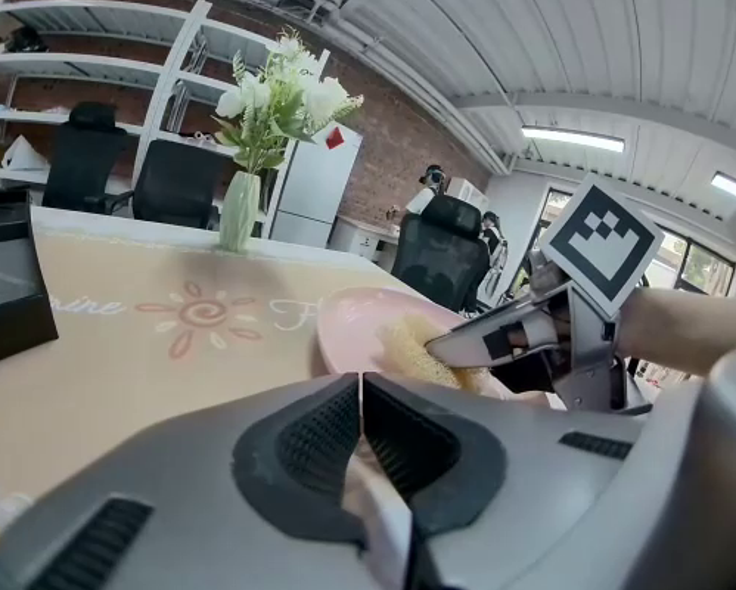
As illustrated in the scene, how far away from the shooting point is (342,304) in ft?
0.826

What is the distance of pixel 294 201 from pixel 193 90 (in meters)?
1.237

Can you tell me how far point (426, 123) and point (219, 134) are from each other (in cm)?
327.8

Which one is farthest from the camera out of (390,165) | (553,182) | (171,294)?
(553,182)

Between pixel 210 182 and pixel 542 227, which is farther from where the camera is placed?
pixel 542 227

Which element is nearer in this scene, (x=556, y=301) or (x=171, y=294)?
(x=556, y=301)

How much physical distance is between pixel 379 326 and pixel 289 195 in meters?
1.672

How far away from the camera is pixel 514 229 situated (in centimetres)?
351.7

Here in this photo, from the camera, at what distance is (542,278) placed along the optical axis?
13.5cm

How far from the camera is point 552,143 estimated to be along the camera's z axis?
2299 mm

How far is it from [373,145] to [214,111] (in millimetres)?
1758

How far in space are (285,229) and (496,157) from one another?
3.511 m

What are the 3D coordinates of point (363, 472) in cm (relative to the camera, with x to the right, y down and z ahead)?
(-0.2, 10.5, 11.5)

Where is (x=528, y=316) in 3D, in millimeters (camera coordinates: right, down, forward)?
(110, 17, 136)

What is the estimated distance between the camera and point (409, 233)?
1189 mm

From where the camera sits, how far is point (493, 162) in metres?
3.184

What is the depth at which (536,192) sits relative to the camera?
3.177 metres

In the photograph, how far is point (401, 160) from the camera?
2596 mm

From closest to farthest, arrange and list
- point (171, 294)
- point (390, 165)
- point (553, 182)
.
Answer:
point (171, 294) → point (390, 165) → point (553, 182)

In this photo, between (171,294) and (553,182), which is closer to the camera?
(171,294)

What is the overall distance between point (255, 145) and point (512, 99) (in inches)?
123.09

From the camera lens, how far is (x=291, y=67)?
0.157 meters

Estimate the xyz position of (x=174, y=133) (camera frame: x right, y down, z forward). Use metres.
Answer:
(-1.240, -0.996, 0.904)
